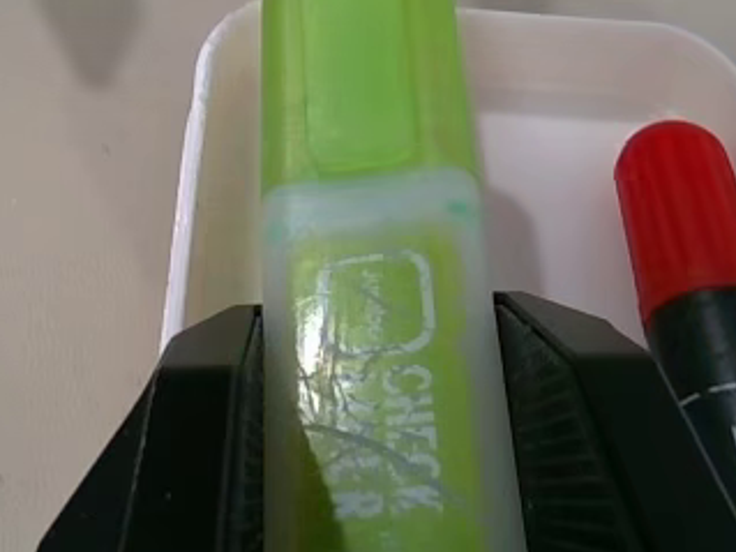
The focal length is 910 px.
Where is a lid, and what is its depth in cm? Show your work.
Location: (361, 56)
Opposite edges: (264, 75), (460, 60)
Span in pixels = √((460 - 264)² + (75 - 60)²) = 197 px
Actual span ≈ 2.4 cm
Distance = focal length × actual span / span in pixels = 910 × 2.4 / 197 = 11.1 cm
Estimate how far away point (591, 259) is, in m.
0.151
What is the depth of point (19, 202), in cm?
14.7
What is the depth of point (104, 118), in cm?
15.8
